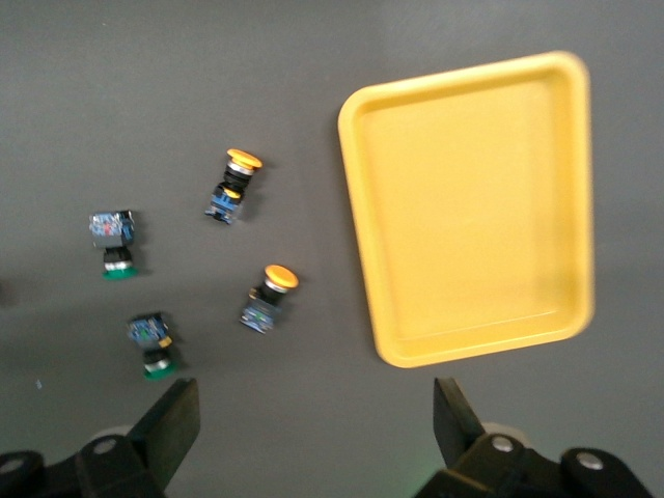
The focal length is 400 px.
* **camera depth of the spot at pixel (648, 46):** 436 mm
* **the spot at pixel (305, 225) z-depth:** 483 mm
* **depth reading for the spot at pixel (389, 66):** 436 mm
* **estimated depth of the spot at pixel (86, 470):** 96 mm
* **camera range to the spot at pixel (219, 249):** 489 mm
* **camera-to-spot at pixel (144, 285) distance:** 498 mm
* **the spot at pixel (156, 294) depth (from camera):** 502 mm
